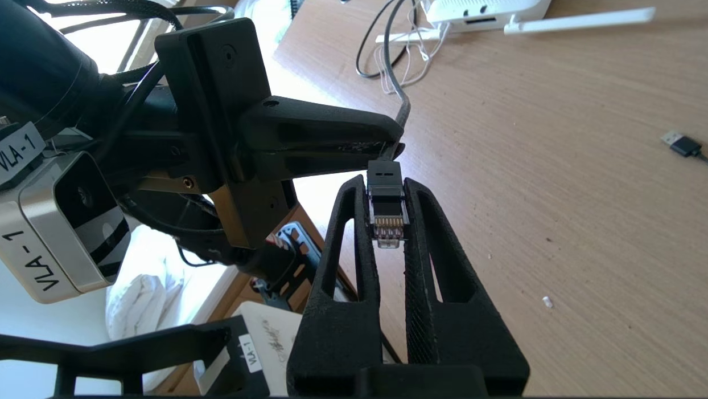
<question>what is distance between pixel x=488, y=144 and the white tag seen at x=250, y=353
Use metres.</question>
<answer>0.371 metres</answer>
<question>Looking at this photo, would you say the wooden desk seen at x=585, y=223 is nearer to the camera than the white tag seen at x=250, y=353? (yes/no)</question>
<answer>No</answer>
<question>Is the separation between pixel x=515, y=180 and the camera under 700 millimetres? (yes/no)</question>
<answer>Yes</answer>
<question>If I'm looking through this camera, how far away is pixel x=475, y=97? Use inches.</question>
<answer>20.5 inches</answer>
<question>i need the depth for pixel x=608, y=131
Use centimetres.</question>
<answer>38.2 centimetres</answer>
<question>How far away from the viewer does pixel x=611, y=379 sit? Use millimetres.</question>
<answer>315 millimetres</answer>
